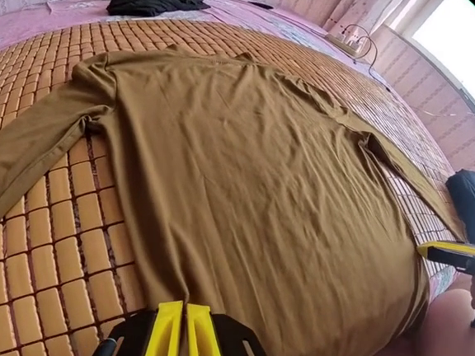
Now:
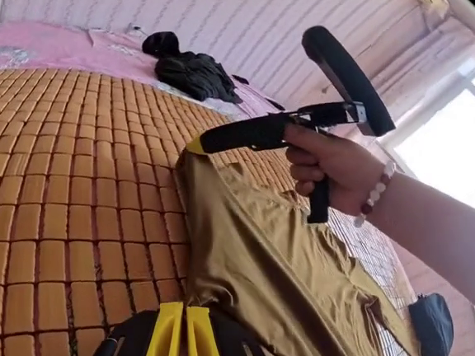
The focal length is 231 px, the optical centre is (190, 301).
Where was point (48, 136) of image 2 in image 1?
[8, 85]
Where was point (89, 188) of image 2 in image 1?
[31, 98]
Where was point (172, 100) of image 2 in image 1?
[119, 25]
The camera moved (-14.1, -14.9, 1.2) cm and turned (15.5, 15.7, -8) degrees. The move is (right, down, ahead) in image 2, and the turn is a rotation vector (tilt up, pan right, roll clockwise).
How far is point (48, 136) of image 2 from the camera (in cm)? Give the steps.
Match in image 1: (8, 85)
Lens distortion: too large to triangulate
Estimated depth ≈ 19.3 cm
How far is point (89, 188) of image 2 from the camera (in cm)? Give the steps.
Match in image 1: (31, 98)
Lens distortion: too large to triangulate
Estimated depth ≈ 19.2 cm
